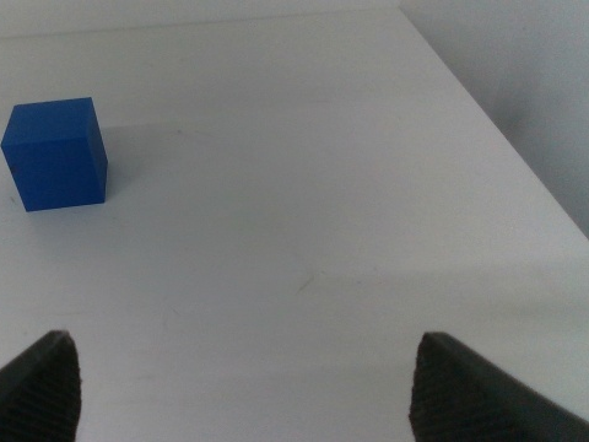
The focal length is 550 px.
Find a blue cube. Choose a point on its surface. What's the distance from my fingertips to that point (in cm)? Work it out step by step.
Where the fingertips would meet: at (249, 367), depth ≈ 11.9 cm
Blue cube: at (50, 145), depth ≈ 33.8 cm
Forward = object depth − fingertip depth = 33.8 − 11.9 = 21.9 cm
Right of the fingertips ≈ -10.9 cm
Down from the fingertips ≈ -7.7 cm
Total distance = √(forward² + right² + down²) = √(21.9² + (-10.9)² + (-7.7)²) = 25.6 cm
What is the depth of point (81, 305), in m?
0.304
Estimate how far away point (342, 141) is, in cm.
40.9
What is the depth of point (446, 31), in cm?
61.3
